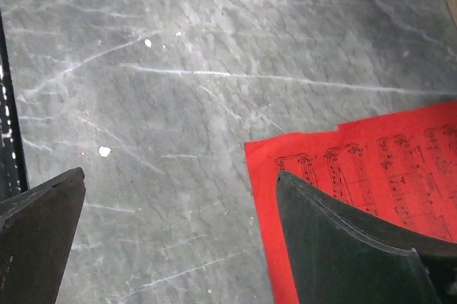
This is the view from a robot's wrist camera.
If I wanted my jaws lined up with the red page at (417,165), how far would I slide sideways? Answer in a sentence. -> The side offset from the fingertips to the red page at (417,165) works out to 18.4 centimetres to the right.
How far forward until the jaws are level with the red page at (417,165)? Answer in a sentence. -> In the pointing direction, the distance still to close between the jaws and the red page at (417,165) is 7.4 centimetres.
